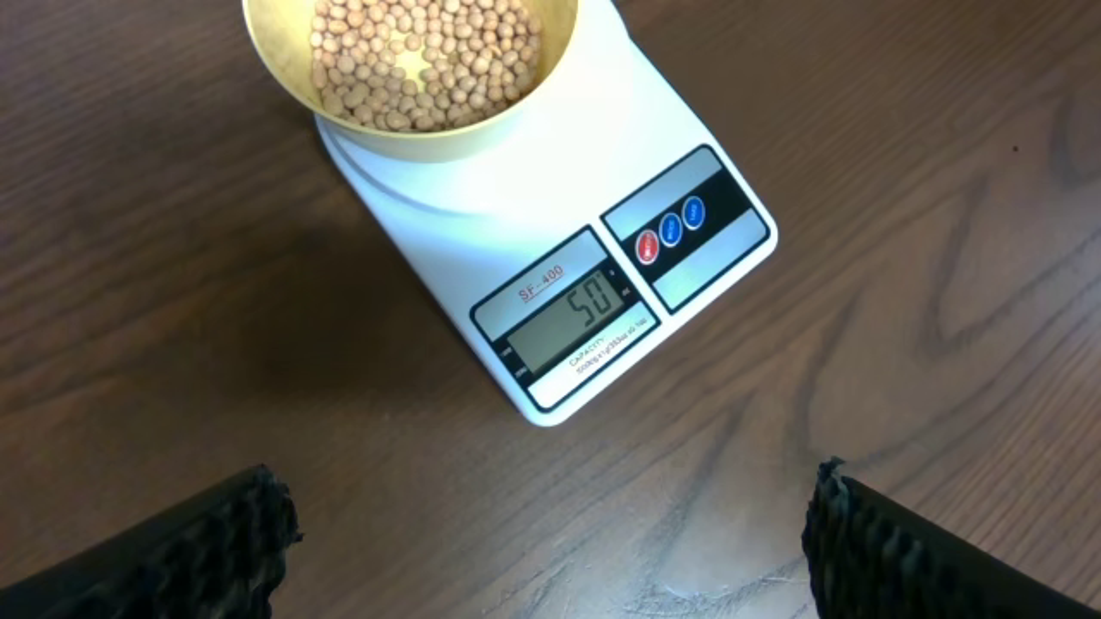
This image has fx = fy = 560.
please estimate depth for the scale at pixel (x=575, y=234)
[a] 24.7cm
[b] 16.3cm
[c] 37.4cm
a
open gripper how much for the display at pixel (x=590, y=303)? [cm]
1.9cm.
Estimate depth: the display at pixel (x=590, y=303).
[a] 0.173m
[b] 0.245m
b
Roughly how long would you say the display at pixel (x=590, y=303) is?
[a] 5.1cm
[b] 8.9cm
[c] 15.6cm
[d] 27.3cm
a
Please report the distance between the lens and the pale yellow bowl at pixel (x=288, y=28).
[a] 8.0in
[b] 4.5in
a
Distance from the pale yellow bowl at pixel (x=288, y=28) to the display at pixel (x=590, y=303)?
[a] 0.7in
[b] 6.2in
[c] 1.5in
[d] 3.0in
b
